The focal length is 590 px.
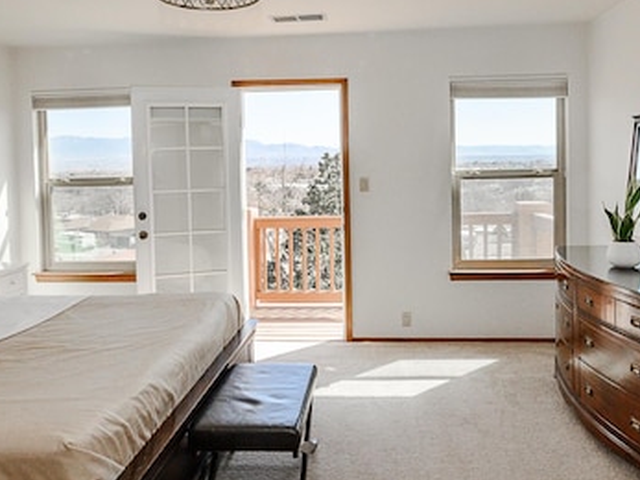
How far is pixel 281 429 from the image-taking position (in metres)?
2.44

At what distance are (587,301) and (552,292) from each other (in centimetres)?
170

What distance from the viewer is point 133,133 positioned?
473 cm

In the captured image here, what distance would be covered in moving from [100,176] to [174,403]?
3238 mm

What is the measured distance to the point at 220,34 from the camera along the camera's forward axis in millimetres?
4633

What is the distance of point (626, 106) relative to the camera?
3.85 metres

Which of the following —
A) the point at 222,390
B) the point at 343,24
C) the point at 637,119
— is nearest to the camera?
the point at 222,390

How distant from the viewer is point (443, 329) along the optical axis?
192 inches

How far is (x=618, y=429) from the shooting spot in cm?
286

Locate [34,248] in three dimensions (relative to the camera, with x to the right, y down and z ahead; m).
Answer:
(-2.48, 0.06, 5.25)

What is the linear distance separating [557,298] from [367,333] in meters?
1.68

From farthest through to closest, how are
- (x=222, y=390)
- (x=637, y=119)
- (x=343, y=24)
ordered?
(x=343, y=24)
(x=637, y=119)
(x=222, y=390)

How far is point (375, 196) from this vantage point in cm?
482

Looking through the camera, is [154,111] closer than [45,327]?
No

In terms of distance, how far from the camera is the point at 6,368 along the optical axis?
2441mm

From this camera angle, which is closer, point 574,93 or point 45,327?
point 45,327

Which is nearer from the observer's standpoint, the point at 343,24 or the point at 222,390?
the point at 222,390

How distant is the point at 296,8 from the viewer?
12.7 feet

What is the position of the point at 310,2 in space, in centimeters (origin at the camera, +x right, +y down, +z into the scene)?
(-6, -155, 374)

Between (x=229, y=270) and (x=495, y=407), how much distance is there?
7.65 feet

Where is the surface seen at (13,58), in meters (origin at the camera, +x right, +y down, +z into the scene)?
(-2.62, -1.56, 5.00)

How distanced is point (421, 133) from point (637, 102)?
159cm

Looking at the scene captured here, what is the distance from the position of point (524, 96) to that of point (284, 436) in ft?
11.3
